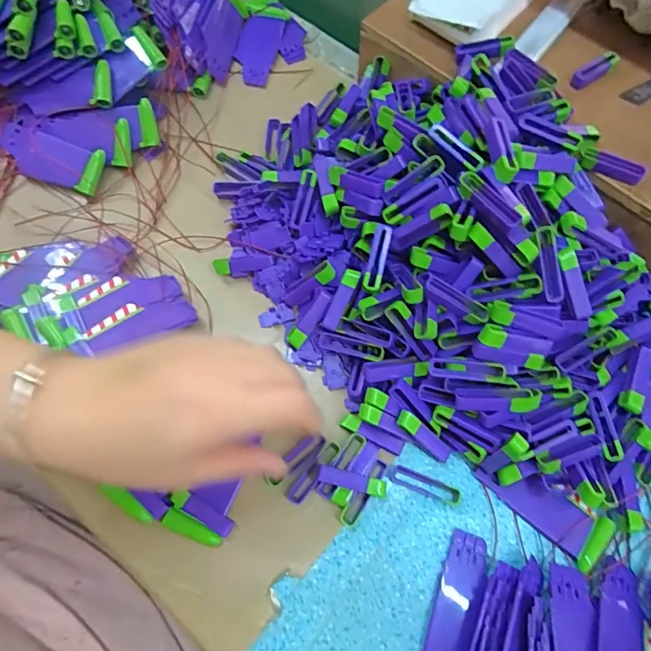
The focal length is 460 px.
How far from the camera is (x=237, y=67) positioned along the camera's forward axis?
1.431 feet

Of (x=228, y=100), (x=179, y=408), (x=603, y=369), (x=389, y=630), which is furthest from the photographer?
(x=228, y=100)

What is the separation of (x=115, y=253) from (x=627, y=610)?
0.423 m

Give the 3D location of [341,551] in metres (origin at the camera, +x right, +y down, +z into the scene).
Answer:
(0.011, 0.147, 0.296)

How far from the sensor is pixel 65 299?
1.064 ft

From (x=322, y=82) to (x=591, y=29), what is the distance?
0.236 m

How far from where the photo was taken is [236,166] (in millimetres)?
396

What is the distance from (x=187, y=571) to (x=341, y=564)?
9.8 centimetres

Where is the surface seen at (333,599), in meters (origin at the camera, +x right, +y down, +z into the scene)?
(0.005, 0.173, 0.288)

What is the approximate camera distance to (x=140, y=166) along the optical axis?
396mm

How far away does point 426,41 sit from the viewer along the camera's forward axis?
1.236 feet

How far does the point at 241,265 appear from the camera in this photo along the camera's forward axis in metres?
0.356

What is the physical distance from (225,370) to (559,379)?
0.217 m

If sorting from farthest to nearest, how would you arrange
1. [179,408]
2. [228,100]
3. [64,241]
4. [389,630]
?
1. [228,100]
2. [64,241]
3. [389,630]
4. [179,408]

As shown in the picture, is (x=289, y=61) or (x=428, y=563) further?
(x=289, y=61)

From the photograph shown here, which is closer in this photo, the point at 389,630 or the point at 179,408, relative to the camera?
the point at 179,408

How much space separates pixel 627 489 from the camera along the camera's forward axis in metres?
0.292

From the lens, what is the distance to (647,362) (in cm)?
30.8

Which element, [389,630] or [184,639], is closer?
[389,630]

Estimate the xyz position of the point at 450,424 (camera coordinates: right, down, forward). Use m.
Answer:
(0.083, 0.065, 0.299)

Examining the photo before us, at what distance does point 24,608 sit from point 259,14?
53.7 centimetres

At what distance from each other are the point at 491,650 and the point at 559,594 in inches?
2.21

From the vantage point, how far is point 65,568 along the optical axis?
0.378 meters
